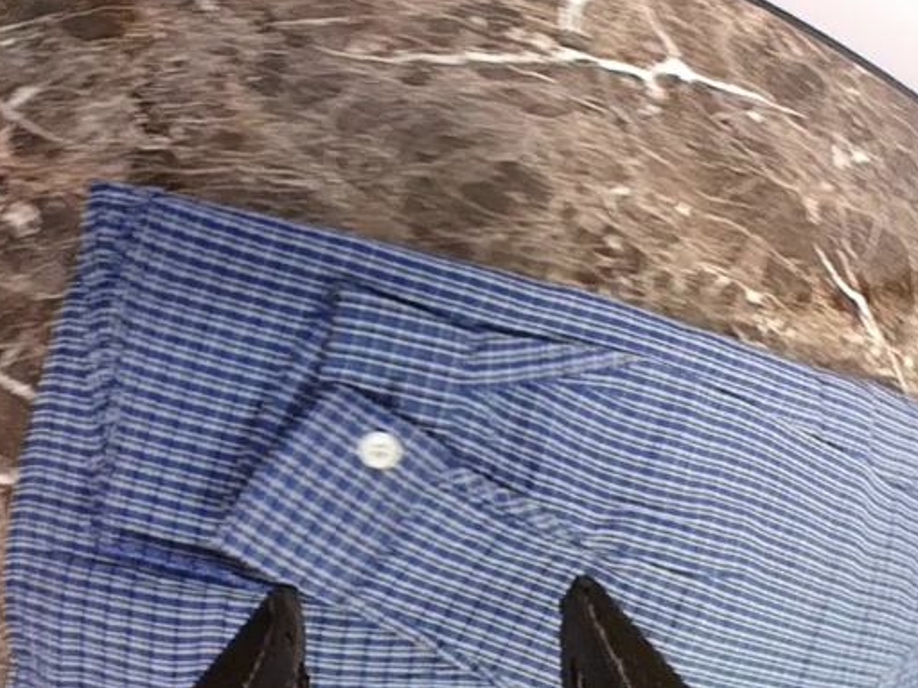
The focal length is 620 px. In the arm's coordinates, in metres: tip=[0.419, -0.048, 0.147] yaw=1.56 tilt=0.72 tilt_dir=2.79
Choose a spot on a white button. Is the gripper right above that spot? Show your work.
White button: at (378, 449)
Going straight down, the gripper lands at: (336, 518)
Gap right in the picture ≈ 0.015 m
Gap up in the picture ≈ 0.025 m
Picture right, in the arm's axes = (cos(yaw), sin(yaw)) = (cos(1.56), sin(1.56)) = (0.011, 1.000)
Picture up, in the arm's axes = (-sin(yaw), cos(yaw)) = (-1.000, 0.011)
Move = gap right × picture right + gap up × picture up = 0.015 × (0.011, 1.000) + 0.025 × (-1.000, 0.011) = (-0.025, 0.015) m
Target = tip + move = (0.419, -0.048) + (-0.025, 0.015) = (0.394, -0.033) m
Length of the move = √((-0.025)² + 0.015²) = 0.029 m
Lined up (within 0.02 m)? 0.029 ≥ 0.02, so no
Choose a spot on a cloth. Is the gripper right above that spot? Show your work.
Cloth: at (798, 527)
Going straight down, the gripper lands at: (336, 518)
Gap right in the picture ≈ 0.219 m
Gap up in the picture ≈ -0.028 m
Picture right, in the arm's axes = (cos(yaw), sin(yaw)) = (cos(1.56), sin(1.56)) = (0.011, 1.000)
Picture up, in the arm's axes = (-sin(yaw), cos(yaw)) = (-1.000, 0.011)
Move = gap right × picture right + gap up × picture up = 0.219 × (0.011, 1.000) + (-0.028) × (-1.000, 0.011) = (0.030, 0.219) m
Target = tip + move = (0.419, -0.048) + (0.030, 0.219) = (0.449, 0.171) m
Length of the move = √(0.030² + 0.219²) = 0.221 m
Lined up (within 0.02 m)? 0.221 ≥ 0.02, so no
